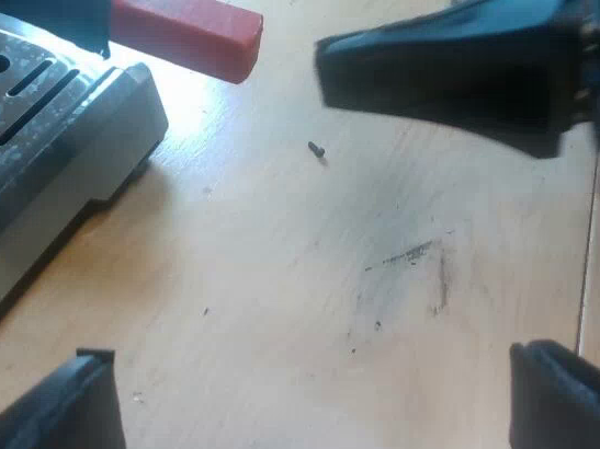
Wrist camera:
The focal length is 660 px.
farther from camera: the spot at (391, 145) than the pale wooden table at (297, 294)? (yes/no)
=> Yes.
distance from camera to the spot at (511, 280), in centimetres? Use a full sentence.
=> The distance between the lens and the spot at (511, 280) is 36.1 cm.
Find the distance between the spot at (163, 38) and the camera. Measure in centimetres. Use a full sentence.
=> The distance between the lens and the spot at (163, 38) is 21.8 cm.
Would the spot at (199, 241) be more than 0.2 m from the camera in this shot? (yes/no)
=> Yes.
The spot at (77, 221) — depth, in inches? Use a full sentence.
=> The camera is separated from the spot at (77, 221) by 13.6 in.
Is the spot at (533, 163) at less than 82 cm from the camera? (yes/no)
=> Yes.
